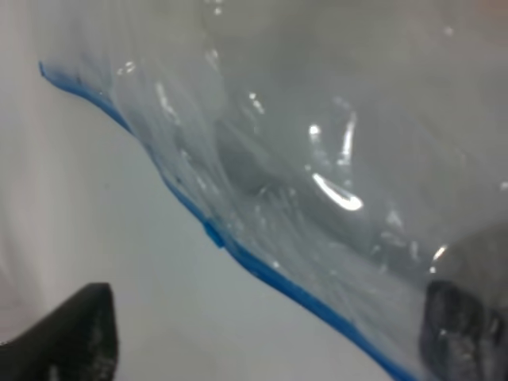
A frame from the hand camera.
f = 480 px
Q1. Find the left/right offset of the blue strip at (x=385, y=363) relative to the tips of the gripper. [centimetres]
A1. Right by 4.2 centimetres

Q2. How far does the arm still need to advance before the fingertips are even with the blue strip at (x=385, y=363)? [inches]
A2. Approximately 1.2 inches

